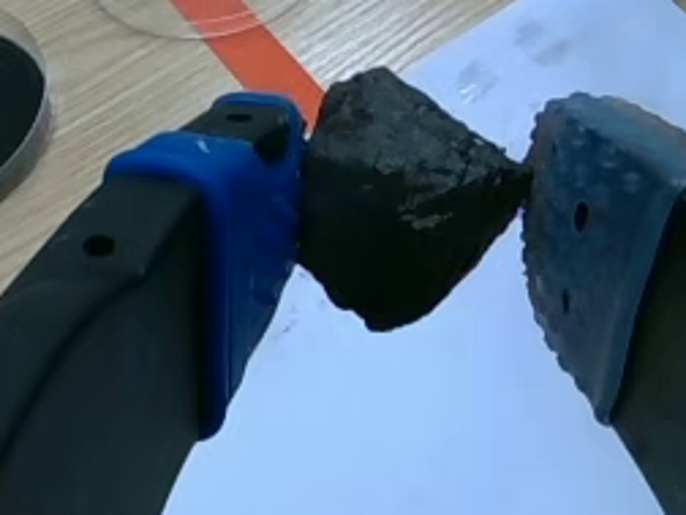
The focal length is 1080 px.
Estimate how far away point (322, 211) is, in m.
0.144
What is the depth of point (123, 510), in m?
0.103
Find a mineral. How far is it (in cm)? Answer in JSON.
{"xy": [398, 192], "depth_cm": 13.8}
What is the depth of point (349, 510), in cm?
27.5
